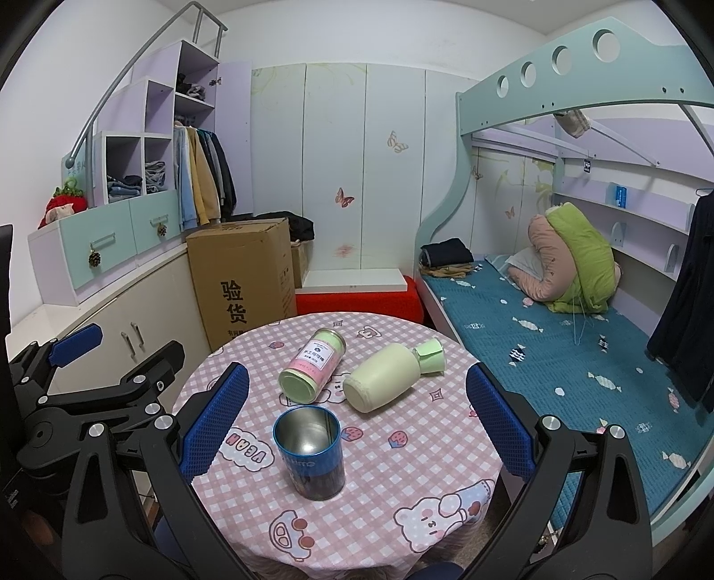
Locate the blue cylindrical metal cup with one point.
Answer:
(310,451)

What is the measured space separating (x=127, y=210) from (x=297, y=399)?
1.065 meters

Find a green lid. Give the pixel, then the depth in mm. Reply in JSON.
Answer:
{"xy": [297, 387], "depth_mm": 404}

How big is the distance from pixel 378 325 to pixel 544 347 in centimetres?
85.0

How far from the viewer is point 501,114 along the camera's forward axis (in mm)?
1017

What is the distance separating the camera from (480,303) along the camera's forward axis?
1381 millimetres

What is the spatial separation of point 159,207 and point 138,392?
4.370ft

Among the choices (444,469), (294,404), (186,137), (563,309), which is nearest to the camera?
(444,469)

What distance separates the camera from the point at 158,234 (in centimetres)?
103.8

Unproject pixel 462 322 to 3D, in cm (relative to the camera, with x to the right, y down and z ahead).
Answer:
(49.5, 15.9, 121.4)

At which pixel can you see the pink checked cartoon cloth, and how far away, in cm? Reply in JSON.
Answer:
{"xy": [402, 469], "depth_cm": 30.3}

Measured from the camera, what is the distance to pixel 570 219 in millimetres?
1235

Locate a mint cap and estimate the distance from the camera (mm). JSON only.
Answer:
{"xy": [430, 358], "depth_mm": 455}

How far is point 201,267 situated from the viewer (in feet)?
3.861

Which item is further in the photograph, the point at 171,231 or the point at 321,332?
the point at 171,231

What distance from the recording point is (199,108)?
130.5 cm

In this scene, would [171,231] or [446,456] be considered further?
[171,231]

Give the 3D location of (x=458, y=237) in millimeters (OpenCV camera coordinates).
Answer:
(748, -376, 1910)

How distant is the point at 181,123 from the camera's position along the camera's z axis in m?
1.152

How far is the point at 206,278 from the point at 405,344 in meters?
1.059

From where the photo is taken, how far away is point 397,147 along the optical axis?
1.664 metres
